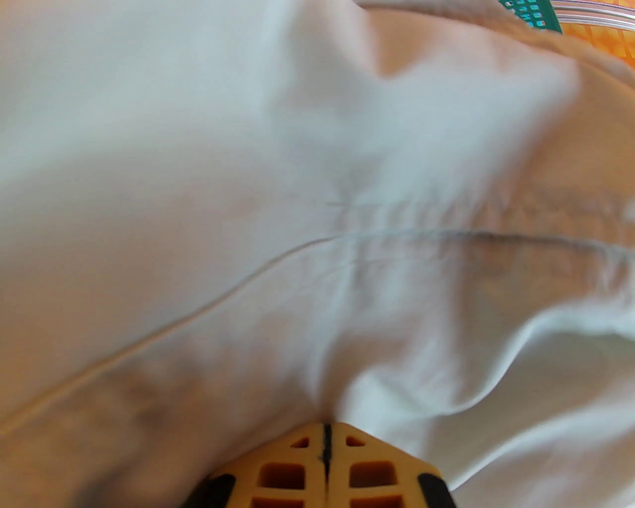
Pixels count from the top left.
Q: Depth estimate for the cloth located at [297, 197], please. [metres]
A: Depth: 0.084 metres.
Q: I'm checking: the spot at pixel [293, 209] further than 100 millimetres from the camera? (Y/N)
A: N
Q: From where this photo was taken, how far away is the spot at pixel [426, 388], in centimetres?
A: Somewhere near 9.9 centimetres.
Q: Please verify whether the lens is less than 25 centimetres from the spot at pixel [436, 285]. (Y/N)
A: Y
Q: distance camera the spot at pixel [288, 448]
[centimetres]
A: I'd estimate 7.2 centimetres.
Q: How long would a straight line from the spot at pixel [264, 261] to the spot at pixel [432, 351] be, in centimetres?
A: They're about 6.2 centimetres apart.
